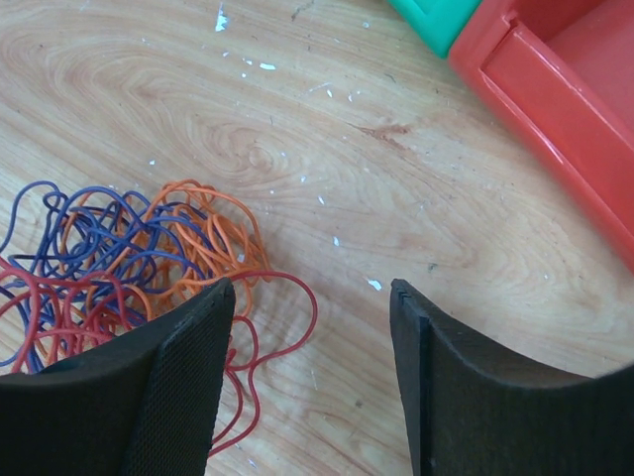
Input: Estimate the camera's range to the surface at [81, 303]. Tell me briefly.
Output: It's 19.4cm away.
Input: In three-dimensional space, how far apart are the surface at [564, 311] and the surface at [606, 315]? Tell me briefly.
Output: Roughly 1.5cm.
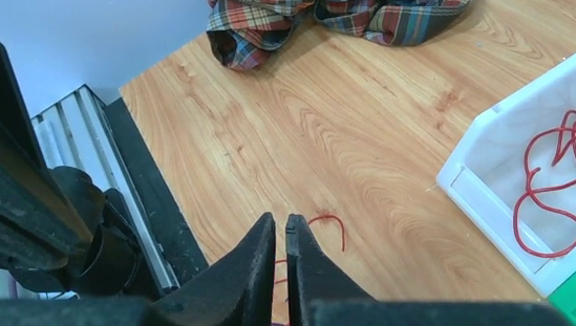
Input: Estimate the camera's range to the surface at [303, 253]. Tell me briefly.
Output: It's 10.5cm away.
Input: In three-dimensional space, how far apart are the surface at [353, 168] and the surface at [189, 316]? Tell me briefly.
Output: Roughly 37.5cm.
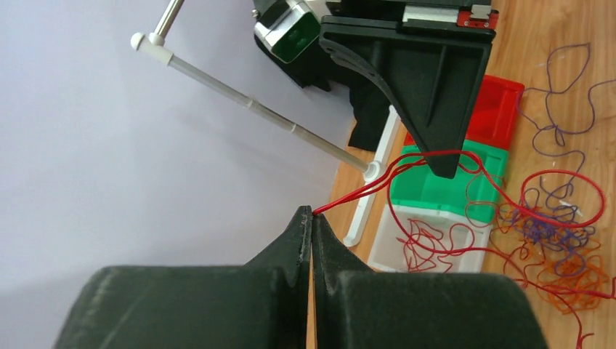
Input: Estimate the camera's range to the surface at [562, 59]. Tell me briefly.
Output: It's 50.0cm away.
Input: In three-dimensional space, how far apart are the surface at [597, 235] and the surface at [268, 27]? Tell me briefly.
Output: Roughly 45.0cm.
